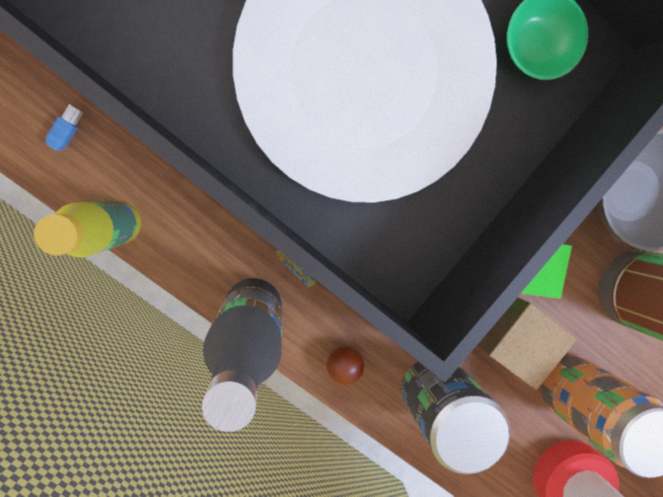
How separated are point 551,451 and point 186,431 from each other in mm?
694

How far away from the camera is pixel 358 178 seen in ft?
1.530

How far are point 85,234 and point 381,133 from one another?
288 millimetres

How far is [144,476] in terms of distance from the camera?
753mm

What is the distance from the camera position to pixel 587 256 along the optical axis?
52.4 centimetres

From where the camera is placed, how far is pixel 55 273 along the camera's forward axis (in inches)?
44.49

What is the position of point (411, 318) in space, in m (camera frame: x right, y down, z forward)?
(0.087, 0.075, 0.505)

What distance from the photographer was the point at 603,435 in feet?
1.417

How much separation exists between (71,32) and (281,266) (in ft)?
0.991

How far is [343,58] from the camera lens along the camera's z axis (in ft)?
1.505

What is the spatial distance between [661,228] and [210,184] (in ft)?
1.555

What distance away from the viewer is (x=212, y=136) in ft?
1.514

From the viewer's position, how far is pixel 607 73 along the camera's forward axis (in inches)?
19.54

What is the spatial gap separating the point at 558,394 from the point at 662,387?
157 mm

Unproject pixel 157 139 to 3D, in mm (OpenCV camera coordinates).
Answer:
(-131, -82, 346)

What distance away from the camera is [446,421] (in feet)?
1.348

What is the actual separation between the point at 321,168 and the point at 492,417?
28.0 cm

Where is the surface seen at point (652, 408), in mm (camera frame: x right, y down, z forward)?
(281, 140, 414)
